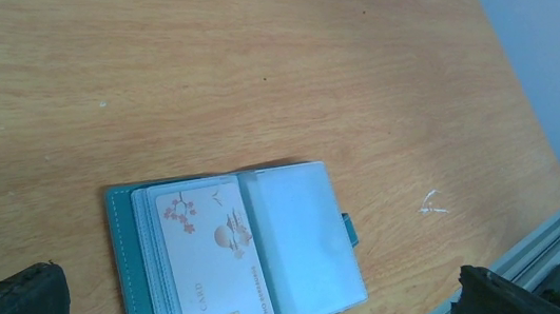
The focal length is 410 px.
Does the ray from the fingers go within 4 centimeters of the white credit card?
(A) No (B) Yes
A

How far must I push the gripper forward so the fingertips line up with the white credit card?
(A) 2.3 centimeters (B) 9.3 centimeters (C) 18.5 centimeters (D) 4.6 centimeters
B

